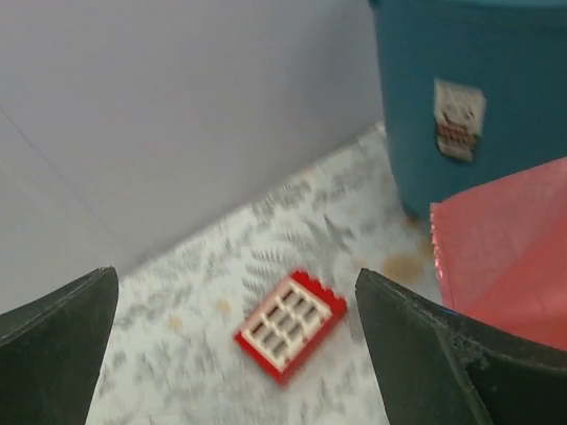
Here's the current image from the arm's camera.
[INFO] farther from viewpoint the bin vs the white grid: white grid
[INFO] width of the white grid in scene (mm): 73
